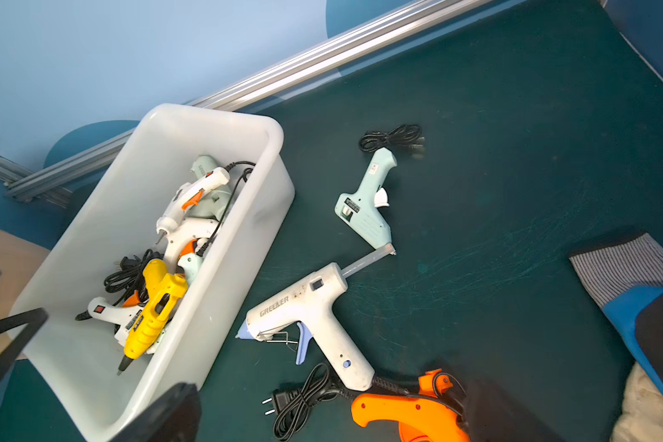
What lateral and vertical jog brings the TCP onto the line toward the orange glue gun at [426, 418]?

right by 101 millimeters and down by 195 millimeters

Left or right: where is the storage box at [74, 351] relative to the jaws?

left

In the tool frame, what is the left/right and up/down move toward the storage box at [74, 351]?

left by 338 millimeters and down by 205 millimeters

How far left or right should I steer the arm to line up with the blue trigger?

left by 30 millimeters

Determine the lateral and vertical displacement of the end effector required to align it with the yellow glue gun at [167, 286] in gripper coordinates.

left by 220 millimeters and down by 137 millimeters

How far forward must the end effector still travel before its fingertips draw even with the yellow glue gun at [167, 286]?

255 millimeters

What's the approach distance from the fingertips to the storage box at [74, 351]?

210 millimeters

